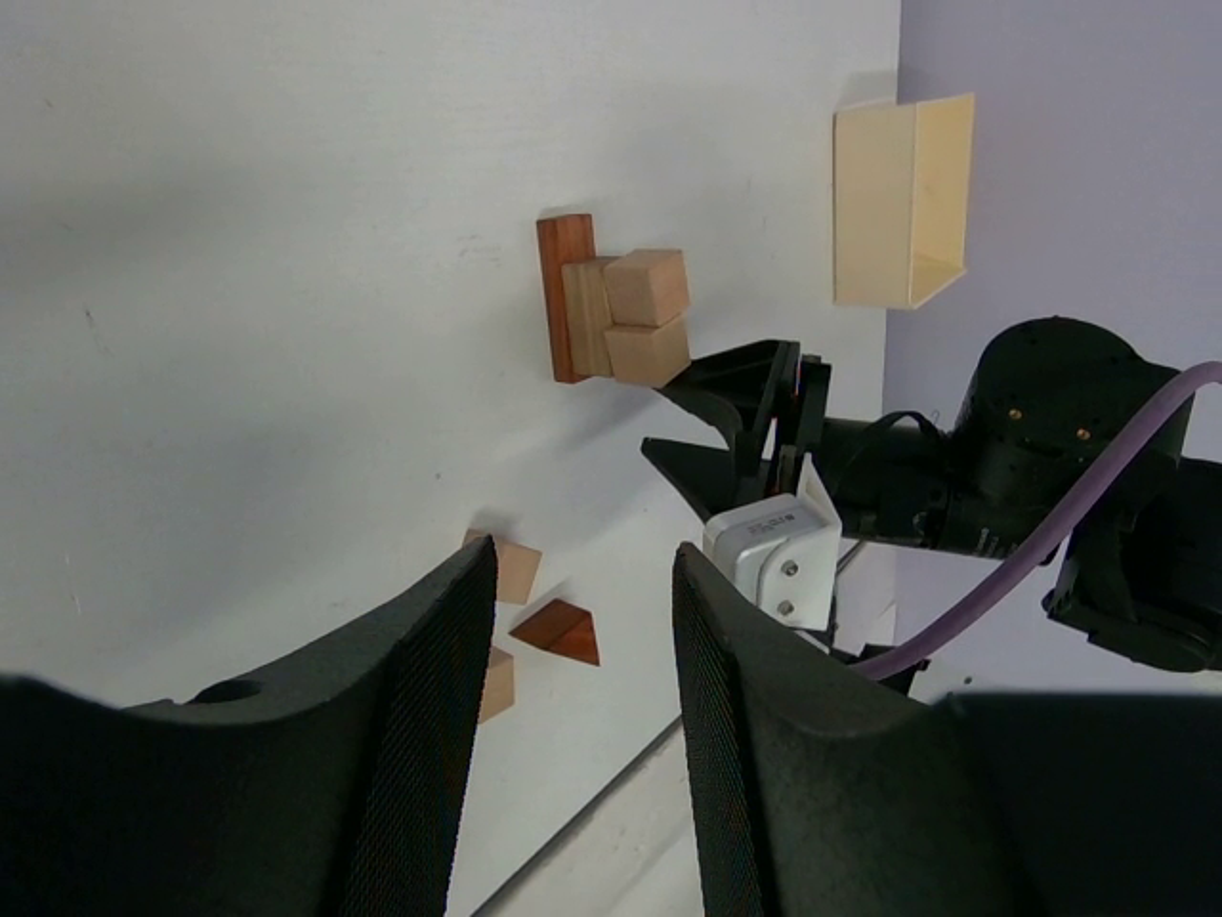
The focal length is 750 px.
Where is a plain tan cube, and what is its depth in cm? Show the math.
Location: (646, 281)
Edge pixels: (608, 289), (688, 289)
Size in pixels = 688 − 608 = 80 px
Actual size ≈ 4.1 cm
Distance from the camera = focal length × actual size ÷ size in pixels = 750 × 4.1 ÷ 80 = 38.4 cm
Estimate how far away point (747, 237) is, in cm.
56.3
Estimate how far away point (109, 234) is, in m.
0.25
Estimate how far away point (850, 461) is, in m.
0.33
